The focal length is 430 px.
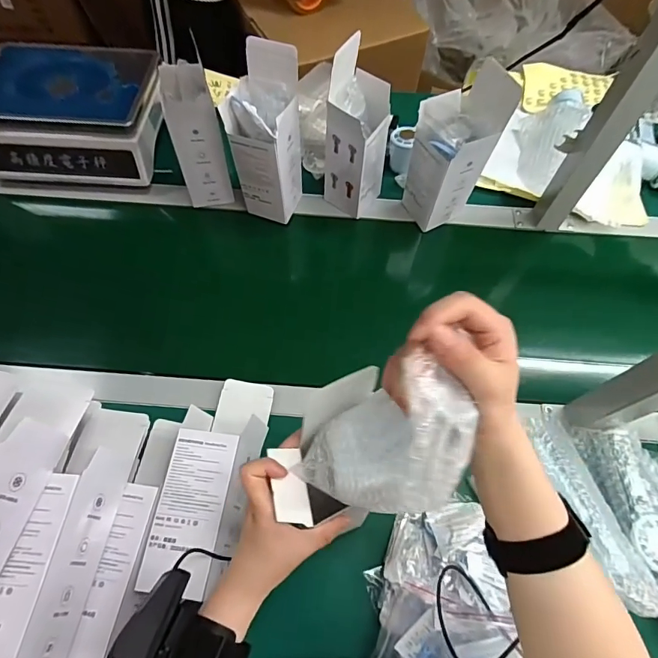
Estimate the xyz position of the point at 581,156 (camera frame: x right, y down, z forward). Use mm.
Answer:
(355, -242, 600)

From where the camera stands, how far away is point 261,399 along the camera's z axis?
565mm

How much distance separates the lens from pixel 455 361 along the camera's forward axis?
0.244 metres

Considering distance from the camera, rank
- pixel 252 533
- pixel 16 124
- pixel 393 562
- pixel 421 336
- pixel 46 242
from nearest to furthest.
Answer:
pixel 421 336
pixel 252 533
pixel 393 562
pixel 16 124
pixel 46 242

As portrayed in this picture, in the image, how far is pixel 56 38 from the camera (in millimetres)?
1277

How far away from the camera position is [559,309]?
103.3 centimetres

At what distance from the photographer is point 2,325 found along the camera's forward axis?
2.905 ft

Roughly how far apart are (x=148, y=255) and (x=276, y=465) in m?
0.807

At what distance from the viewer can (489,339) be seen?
0.256 metres

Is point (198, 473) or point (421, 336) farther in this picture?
point (198, 473)

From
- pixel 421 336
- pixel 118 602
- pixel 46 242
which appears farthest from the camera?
pixel 46 242

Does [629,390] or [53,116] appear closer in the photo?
[629,390]

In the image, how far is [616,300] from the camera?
95.5 cm

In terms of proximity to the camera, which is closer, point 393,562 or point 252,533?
point 252,533

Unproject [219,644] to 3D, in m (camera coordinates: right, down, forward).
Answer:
(-0.083, 0.241, 0.325)

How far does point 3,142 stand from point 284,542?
74.8cm

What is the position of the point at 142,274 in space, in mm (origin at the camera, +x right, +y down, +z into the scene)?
(-445, -129, 1017)

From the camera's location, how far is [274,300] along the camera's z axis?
842mm

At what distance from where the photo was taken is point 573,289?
3.280 feet

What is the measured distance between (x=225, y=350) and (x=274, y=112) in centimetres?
45.0

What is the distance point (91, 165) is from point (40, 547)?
578 mm

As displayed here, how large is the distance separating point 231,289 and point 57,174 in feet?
1.117

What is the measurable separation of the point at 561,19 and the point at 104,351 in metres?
1.734
